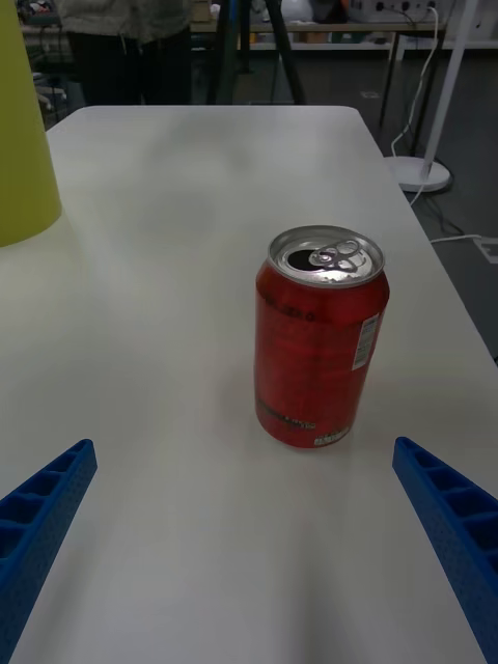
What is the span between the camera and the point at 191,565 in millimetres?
207

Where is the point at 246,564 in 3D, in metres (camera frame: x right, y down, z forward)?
(-0.001, 0.118, 0.207)

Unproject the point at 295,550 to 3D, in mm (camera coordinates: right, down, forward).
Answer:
(25, 113, 212)

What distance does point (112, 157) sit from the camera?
65.6cm

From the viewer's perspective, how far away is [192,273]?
406 millimetres

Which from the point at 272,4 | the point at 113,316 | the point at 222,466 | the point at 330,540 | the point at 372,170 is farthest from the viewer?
the point at 272,4

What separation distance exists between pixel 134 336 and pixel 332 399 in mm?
185

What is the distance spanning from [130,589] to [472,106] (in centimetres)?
459.3

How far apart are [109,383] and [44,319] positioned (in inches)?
4.20

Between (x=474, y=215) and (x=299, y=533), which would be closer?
(x=299, y=533)

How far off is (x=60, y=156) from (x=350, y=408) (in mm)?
659

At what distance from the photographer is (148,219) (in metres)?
0.49

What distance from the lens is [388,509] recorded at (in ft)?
0.75

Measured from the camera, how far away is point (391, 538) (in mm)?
215

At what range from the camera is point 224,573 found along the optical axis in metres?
0.20

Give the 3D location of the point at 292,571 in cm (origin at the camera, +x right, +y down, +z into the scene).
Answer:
(2.2, 12.0, 20.4)

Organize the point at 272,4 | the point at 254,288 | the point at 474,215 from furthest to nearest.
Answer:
1. the point at 474,215
2. the point at 272,4
3. the point at 254,288

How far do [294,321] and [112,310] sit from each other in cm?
22.5

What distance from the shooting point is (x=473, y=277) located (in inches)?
68.75

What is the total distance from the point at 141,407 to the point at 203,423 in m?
0.05

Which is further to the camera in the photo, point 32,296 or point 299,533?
point 32,296

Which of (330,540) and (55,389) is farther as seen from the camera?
(55,389)

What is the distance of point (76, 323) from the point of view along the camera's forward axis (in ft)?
1.15
